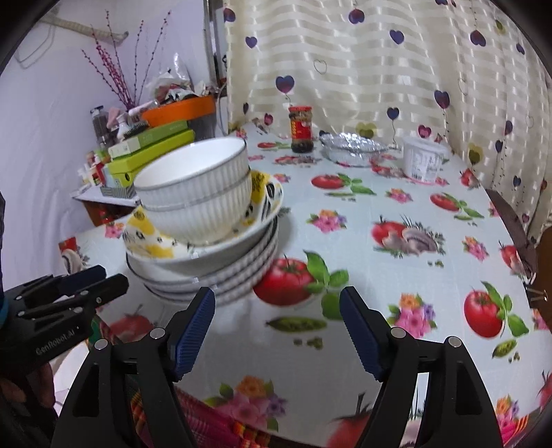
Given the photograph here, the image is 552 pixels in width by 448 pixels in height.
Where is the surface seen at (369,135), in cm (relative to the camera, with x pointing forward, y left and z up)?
(59.8, -31.1, 32.6)

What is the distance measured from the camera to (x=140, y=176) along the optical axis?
17.8cm

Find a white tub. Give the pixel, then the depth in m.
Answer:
[424, 162], 0.348 m

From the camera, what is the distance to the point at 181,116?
1.976ft

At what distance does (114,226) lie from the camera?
13.42 inches

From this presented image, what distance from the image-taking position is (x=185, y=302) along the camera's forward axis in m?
0.174

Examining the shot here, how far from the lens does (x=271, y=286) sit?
0.219m

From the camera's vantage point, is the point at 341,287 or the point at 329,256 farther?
the point at 329,256

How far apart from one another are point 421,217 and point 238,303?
0.989 feet

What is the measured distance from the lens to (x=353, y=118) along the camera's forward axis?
1.920 feet

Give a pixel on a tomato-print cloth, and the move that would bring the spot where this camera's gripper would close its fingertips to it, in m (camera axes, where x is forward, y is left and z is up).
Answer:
(397,262), offset (0.094, -0.145, 0.002)

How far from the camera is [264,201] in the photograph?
235mm

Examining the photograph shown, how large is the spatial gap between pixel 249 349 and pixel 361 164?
444 millimetres

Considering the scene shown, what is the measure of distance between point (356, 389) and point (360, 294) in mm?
98

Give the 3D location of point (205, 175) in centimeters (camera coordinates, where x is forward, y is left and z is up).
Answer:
(14.6, 5.1, 4.3)

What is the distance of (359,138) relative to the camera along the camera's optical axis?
53.0cm

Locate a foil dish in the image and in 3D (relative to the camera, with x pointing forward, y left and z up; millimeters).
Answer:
[354,150], at (412, -170, 181)

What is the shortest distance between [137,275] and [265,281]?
0.431ft

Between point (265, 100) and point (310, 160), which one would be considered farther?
point (265, 100)

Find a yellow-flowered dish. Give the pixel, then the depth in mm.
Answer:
(148, 231), 213 mm

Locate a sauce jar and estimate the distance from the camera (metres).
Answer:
(301, 129), 0.522 metres

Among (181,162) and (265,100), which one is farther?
(265,100)
